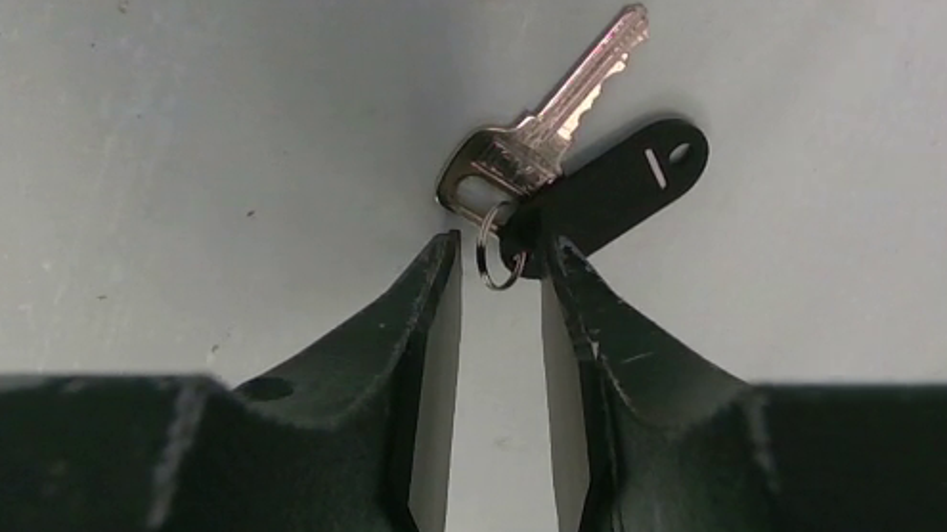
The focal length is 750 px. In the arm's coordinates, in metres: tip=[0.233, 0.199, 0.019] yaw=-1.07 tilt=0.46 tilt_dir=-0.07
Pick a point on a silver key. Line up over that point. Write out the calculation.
Silver key: pixel (517, 159)
Where the gripper would land: (493, 233)
Error right in the picture: about 0.005 m
Error up in the picture: about 0.015 m
Picture right, in the arm's axes = (cos(yaw), sin(yaw)) = (cos(-1.07), sin(-1.07)) = (0.480, -0.877)
Picture up, in the arm's axes = (-sin(yaw), cos(yaw)) = (0.877, 0.480)
Move = error right * picture right + error up * picture up = 0.005 * (0.480, -0.877) + 0.015 * (0.877, 0.480) = (0.016, 0.003) m
Target = tip + move = (0.233, 0.199) + (0.016, 0.003) = (0.249, 0.202) m
Length of the move = sqrt(0.016^2 + 0.003^2) = 0.016 m
Lined up before moving (within 0.02 m)? 0.016 < 0.02, so yes
